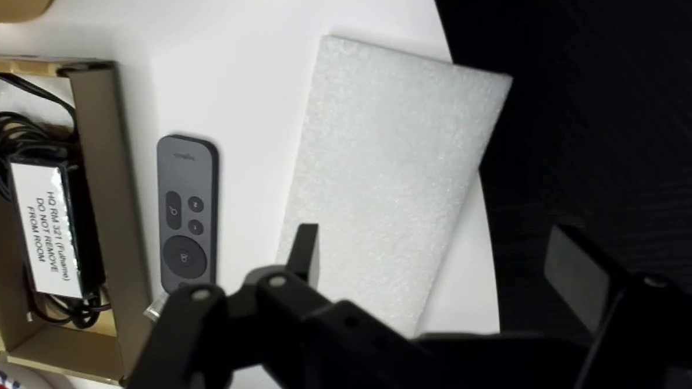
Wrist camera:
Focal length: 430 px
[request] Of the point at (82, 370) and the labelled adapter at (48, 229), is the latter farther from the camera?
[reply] no
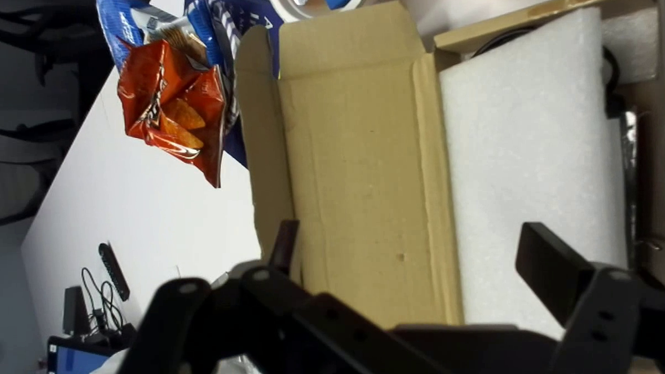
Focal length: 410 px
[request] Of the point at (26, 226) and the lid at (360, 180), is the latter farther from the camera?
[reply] no
